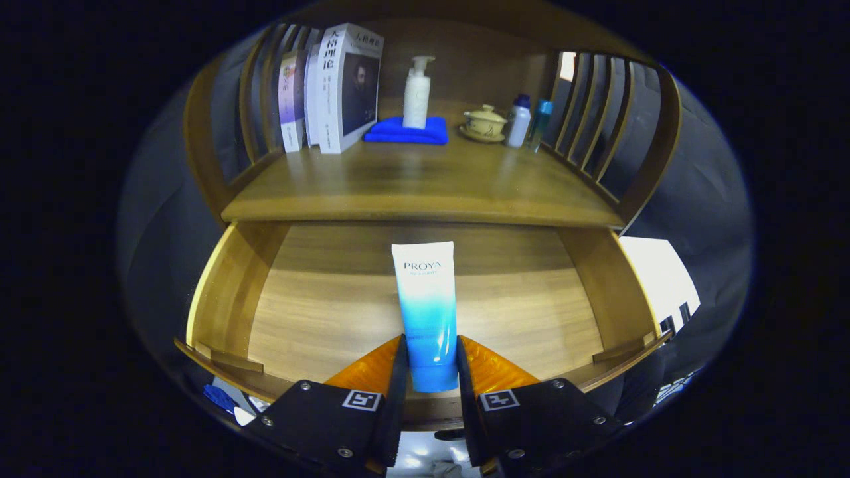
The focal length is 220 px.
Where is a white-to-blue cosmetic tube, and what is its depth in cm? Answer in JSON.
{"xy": [425, 302], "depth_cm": 13.1}
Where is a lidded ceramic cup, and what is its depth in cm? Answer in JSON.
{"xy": [485, 122], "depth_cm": 31.2}
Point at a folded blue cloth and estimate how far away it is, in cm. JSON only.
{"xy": [404, 133], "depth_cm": 30.7}
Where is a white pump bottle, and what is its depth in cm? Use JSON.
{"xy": [417, 92], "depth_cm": 27.4}
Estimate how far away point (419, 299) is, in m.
0.131
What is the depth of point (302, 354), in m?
0.182
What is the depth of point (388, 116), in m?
0.390
